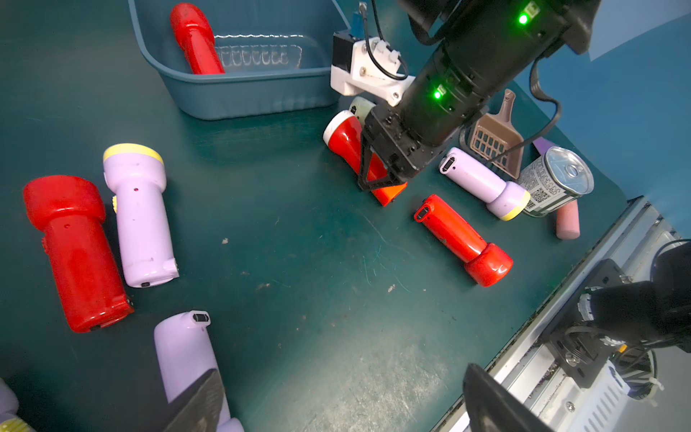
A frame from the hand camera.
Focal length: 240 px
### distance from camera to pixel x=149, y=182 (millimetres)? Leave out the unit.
214

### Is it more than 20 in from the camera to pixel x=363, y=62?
nope

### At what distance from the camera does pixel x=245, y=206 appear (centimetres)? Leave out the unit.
26.4

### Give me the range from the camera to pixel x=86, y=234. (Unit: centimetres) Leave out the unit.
19.0

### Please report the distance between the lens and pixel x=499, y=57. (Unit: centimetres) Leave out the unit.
14.4

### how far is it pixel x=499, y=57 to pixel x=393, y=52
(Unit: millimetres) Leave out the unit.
96

